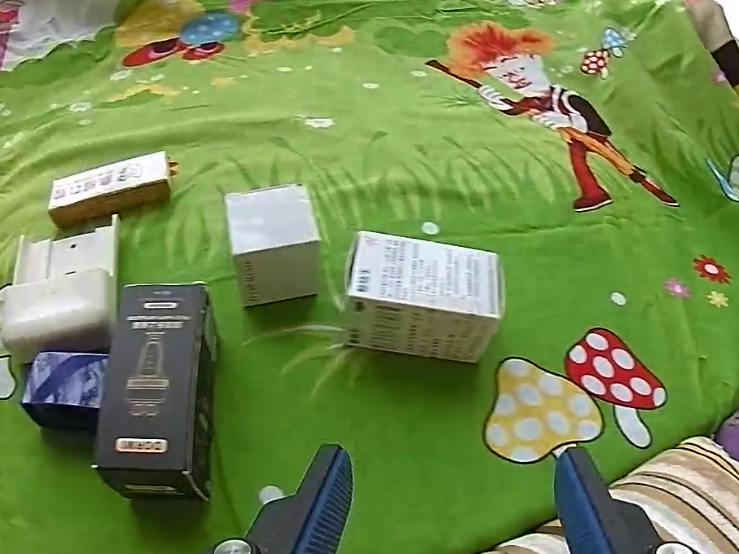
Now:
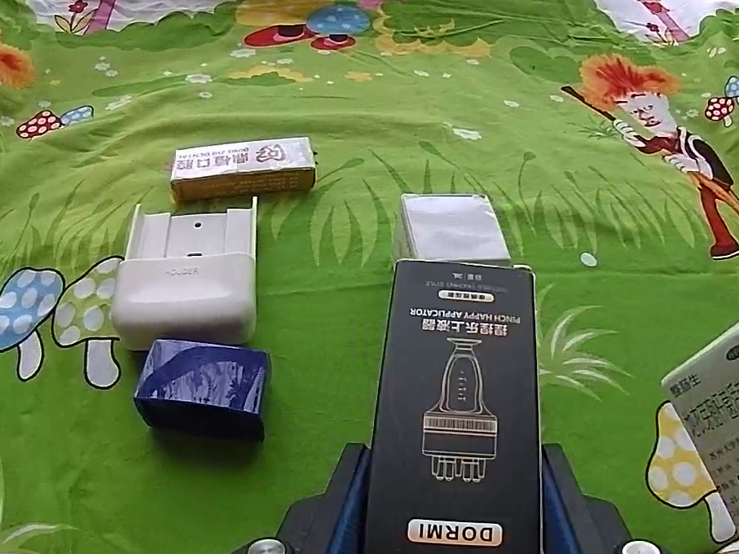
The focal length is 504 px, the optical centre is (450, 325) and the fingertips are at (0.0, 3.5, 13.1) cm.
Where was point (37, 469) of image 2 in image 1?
out of view
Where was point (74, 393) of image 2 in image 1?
out of view
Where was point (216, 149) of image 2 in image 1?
[86, 175]
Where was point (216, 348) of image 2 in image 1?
[83, 356]
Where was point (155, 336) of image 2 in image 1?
[36, 349]
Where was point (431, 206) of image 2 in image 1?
[252, 203]
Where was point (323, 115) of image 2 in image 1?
[183, 125]
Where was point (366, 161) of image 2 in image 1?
[220, 164]
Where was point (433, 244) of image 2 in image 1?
[251, 237]
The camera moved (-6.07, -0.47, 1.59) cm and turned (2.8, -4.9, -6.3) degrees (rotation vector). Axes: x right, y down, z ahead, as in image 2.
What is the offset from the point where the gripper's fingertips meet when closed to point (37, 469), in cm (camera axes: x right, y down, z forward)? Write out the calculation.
Match in image 1: out of view, so can't triangulate
Estimated depth ≈ 14.0 cm
Right of the camera ≈ -15.9 cm
Down from the camera ≈ 5.6 cm
Offset = (right, down, depth) - fingertips = (-15.9, 5.6, 14.0) - (0.0, 3.5, 13.1) = (-15.9, 2.1, 0.9) cm
Between the fingers? no
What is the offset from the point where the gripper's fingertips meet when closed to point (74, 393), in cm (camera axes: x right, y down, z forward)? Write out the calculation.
Match in image 1: out of view, so can't triangulate
Estimated depth ≈ 16.4 cm
Right of the camera ≈ -15.5 cm
Down from the camera ≈ 2.8 cm
Offset = (right, down, depth) - fingertips = (-15.5, 2.8, 16.4) - (0.0, 3.5, 13.1) = (-15.5, -0.7, 3.3) cm
Between the fingers? no
